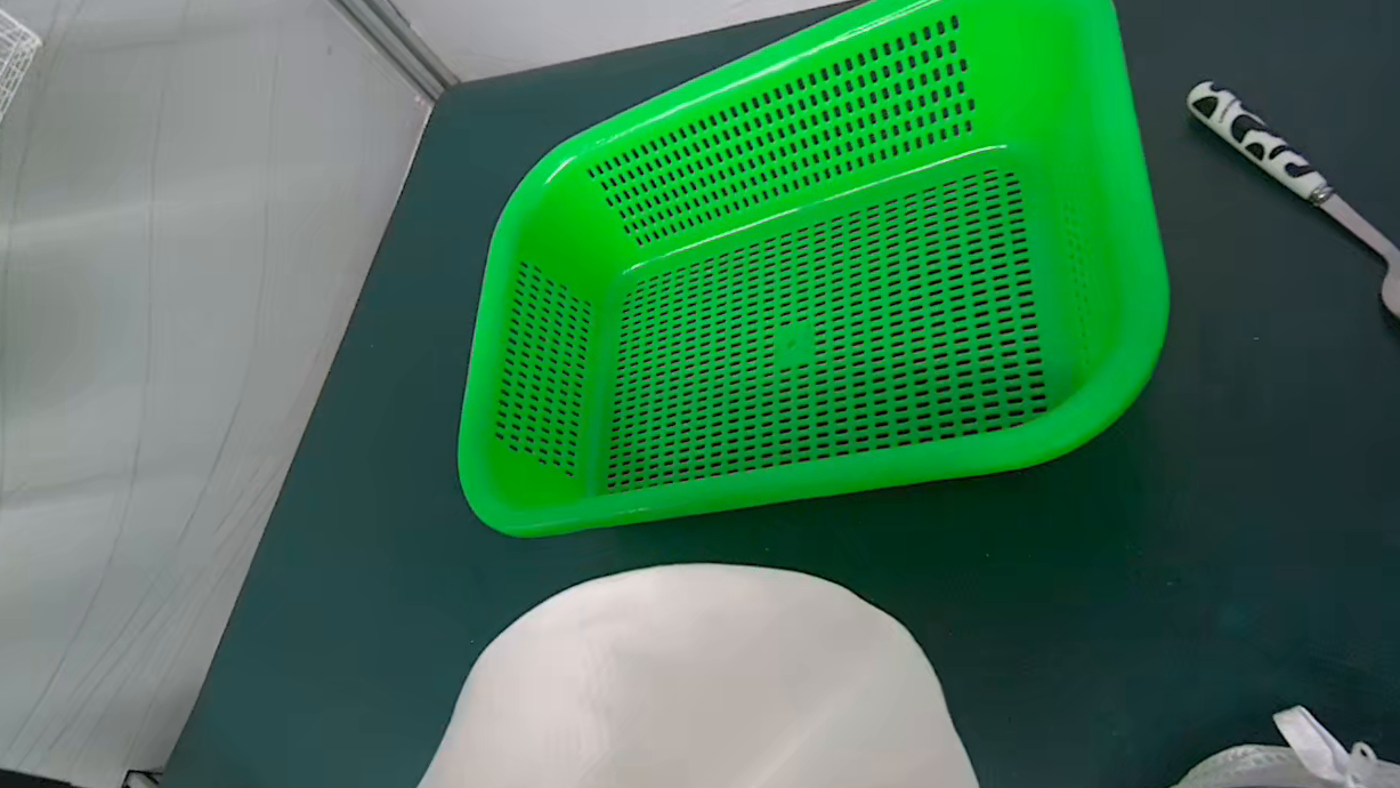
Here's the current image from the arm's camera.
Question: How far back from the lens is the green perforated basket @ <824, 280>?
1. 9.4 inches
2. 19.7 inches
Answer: 2

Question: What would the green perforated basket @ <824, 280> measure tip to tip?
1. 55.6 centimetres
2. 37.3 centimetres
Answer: 2

